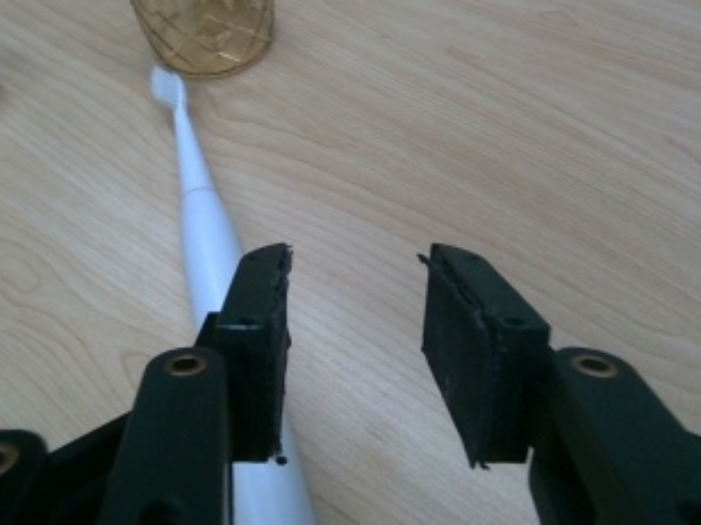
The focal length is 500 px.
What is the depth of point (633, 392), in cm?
6.2
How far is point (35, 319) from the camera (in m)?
0.20
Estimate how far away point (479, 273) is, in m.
0.09
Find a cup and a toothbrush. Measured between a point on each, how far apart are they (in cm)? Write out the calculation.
Cup: at (203, 19), depth ≈ 23.7 cm
Toothbrush: at (271, 496), depth ≈ 15.5 cm
Offset in the image plane ≈ 19.3 cm
Depth offset = 23.7 − 15.5 = 8.2 cm
Distance = √(offset in the image plane² + depth offset²) = √(19.3² + 8.2²) = 21.0 cm
